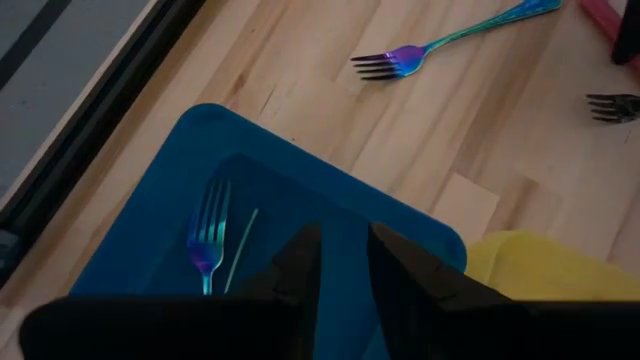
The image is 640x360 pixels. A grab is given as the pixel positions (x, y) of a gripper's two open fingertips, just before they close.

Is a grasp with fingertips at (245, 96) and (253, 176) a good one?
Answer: Yes

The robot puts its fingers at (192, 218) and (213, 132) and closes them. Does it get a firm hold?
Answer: No

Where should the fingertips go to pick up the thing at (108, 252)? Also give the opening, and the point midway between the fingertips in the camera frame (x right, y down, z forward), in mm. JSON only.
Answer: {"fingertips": [[274, 198], [291, 113]], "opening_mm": 59, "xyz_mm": [-26, -19, 216]}

